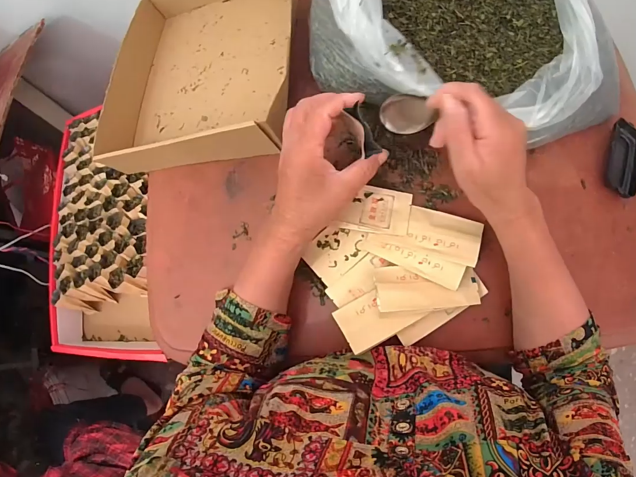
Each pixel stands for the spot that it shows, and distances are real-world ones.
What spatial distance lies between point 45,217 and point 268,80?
0.83 meters

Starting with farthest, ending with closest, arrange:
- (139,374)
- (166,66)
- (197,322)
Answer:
1. (139,374)
2. (166,66)
3. (197,322)

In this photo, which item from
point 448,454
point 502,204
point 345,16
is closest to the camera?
point 448,454

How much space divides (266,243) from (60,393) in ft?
3.42

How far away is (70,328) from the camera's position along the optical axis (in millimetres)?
712

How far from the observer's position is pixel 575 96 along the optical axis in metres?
0.28

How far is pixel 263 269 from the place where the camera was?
34.9 cm

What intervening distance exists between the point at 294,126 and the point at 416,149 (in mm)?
160

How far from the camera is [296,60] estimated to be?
1.549 ft

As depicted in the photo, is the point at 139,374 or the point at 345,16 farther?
the point at 139,374

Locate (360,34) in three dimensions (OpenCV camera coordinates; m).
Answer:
(0.039, -0.199, 0.306)

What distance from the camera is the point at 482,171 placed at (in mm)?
262

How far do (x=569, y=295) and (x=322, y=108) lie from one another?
0.30m

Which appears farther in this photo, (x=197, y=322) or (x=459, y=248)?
(x=197, y=322)

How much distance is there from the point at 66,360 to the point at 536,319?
4.236 feet

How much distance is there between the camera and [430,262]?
36.3 centimetres

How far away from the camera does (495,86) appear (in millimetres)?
371

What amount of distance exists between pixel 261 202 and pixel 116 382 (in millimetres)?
1092

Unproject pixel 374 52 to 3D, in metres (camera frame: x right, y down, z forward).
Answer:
(0.051, -0.175, 0.301)

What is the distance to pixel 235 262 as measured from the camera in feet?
1.46

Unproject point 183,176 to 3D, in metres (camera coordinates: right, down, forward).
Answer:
(-0.189, -0.088, 0.476)

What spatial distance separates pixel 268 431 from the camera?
0.23m
